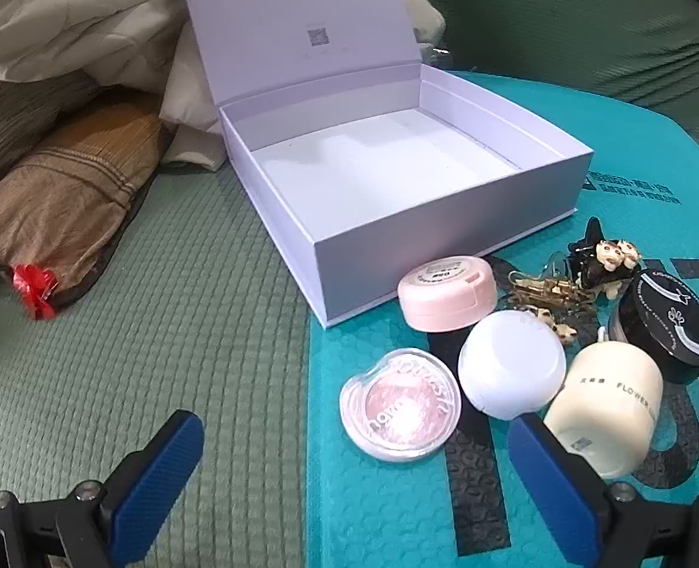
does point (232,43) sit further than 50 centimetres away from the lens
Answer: no
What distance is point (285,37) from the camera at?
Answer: 28.5 centimetres.
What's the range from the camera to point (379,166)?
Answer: About 29.6 centimetres.
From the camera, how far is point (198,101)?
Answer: Around 28.6 centimetres.
